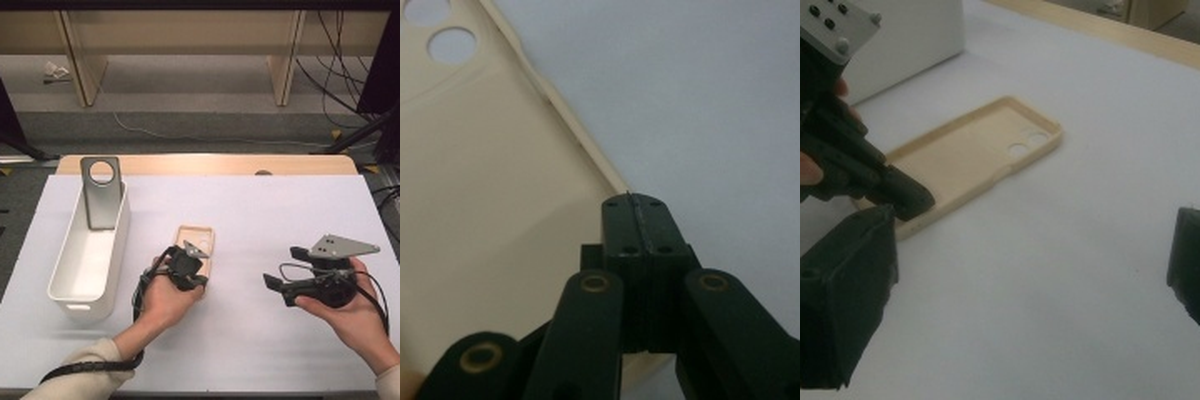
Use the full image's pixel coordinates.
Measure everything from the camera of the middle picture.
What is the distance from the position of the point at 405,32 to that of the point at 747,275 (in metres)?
0.15

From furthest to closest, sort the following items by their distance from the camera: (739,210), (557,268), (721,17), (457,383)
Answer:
(721,17) → (739,210) → (557,268) → (457,383)

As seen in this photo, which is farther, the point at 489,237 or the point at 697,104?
the point at 697,104

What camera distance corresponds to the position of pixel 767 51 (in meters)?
0.15

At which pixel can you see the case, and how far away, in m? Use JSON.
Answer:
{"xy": [440, 182], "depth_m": 0.107}

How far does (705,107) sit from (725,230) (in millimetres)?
48

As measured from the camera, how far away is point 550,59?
14.0cm

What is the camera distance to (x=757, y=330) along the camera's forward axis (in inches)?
2.08

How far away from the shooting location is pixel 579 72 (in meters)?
0.14

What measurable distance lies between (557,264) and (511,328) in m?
0.02

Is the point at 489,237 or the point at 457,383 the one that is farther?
the point at 489,237

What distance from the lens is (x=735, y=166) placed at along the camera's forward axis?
0.13 metres

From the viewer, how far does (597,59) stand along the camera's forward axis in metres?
0.14

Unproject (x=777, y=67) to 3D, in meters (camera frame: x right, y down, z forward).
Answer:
(0.072, -0.054, 0.145)

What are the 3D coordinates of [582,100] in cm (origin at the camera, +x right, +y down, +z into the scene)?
(-0.6, -3.7, 13.4)

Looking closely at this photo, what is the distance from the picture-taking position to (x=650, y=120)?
133 mm

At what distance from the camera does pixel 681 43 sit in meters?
0.15

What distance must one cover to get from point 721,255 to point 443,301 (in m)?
0.09
